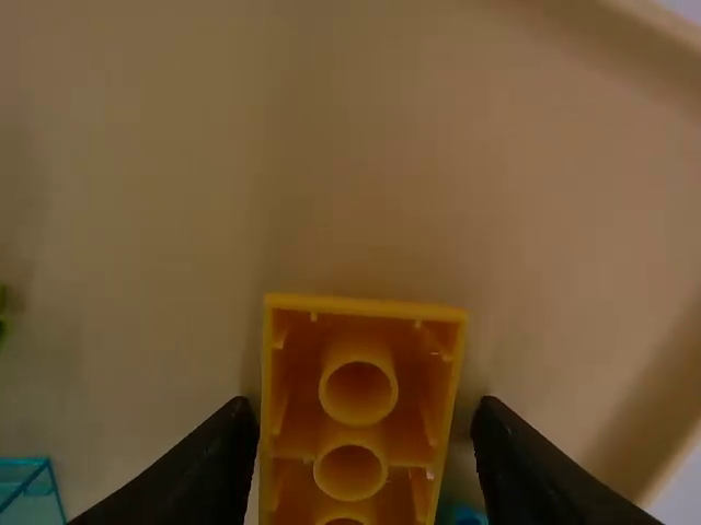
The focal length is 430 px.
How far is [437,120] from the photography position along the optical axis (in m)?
0.078

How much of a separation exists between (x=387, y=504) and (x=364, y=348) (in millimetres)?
35

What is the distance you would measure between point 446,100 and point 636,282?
5.3cm

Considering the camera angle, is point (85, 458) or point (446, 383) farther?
point (85, 458)

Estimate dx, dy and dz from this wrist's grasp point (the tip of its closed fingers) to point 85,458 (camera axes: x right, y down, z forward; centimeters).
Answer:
(-6.5, 1.1, 0.4)

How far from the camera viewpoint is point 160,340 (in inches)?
3.56

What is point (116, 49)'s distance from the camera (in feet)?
0.246

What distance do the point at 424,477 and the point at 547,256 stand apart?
0.048m

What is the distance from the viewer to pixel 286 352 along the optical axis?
0.251ft

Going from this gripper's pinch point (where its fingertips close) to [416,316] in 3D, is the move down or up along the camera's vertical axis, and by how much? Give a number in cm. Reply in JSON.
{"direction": "up", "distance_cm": 2.6}

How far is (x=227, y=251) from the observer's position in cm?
8.5

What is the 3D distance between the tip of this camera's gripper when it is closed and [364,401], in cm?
2.6

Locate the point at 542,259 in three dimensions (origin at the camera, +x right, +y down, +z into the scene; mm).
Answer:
(36, -1, 85)

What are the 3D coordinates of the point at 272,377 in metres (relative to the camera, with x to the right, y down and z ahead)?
(-0.015, 0.019, 0.071)

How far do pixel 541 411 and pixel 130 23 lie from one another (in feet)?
0.366

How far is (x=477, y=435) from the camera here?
9.4cm

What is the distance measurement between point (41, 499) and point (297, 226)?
0.284 feet

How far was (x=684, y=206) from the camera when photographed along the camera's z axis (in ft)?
0.267

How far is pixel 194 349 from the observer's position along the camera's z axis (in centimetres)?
9.1

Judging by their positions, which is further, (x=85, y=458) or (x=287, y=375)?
(x=85, y=458)

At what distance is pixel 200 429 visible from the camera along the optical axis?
7.5 centimetres

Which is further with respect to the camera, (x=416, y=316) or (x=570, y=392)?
(x=570, y=392)

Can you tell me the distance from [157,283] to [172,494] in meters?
0.044

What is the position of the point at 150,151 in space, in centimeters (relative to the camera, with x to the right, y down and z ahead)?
(-3.9, -2.2, 8.0)

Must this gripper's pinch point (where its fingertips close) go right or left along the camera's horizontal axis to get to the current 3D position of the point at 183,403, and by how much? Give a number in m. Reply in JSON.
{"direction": "left", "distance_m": 0.040}
